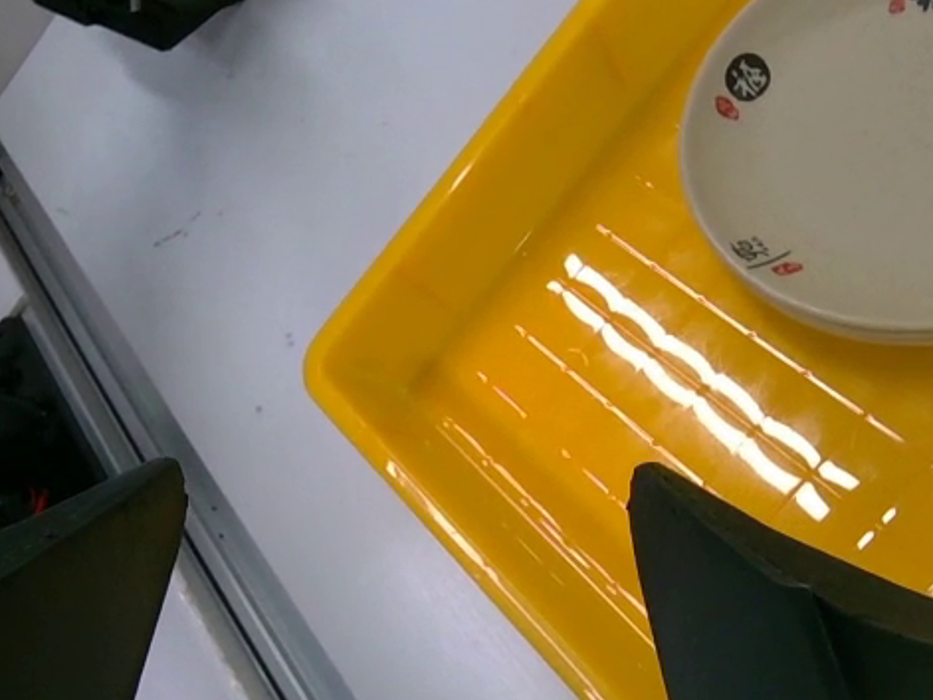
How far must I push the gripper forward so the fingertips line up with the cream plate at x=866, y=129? around 6.6 in
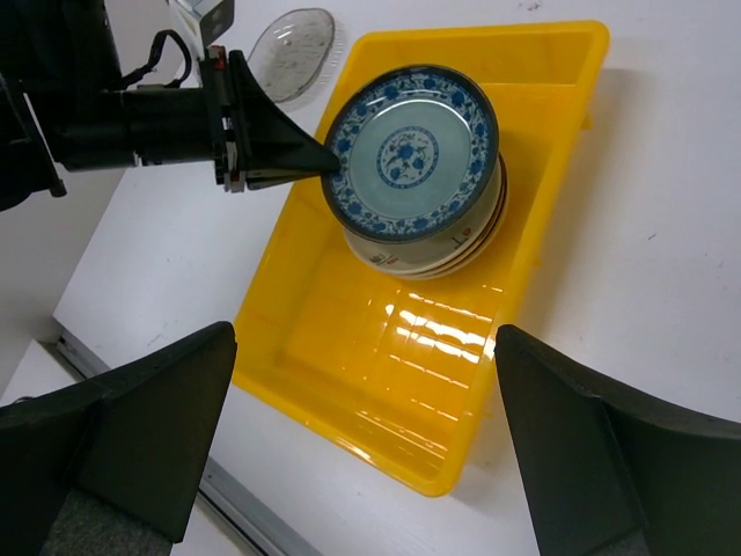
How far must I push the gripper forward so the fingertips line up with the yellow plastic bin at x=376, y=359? around 4.9 in
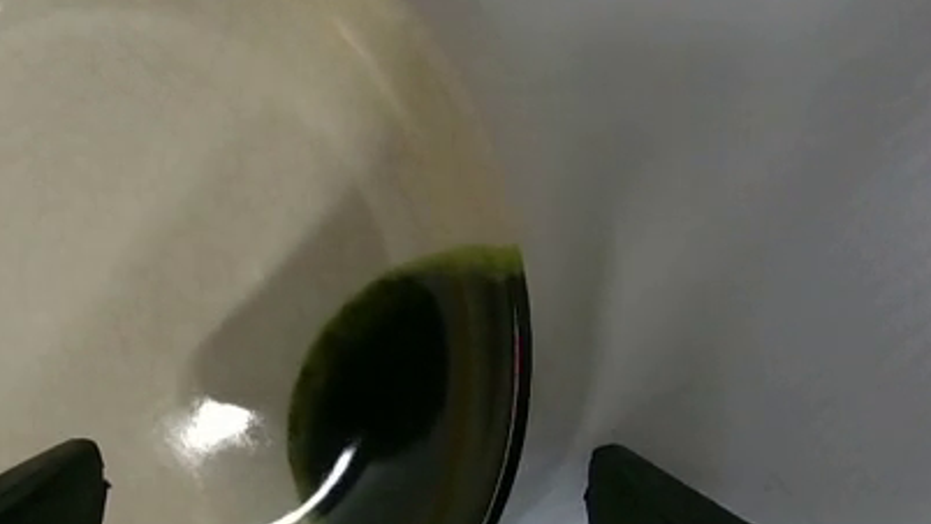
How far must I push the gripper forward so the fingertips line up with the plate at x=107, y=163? around 1.8 in
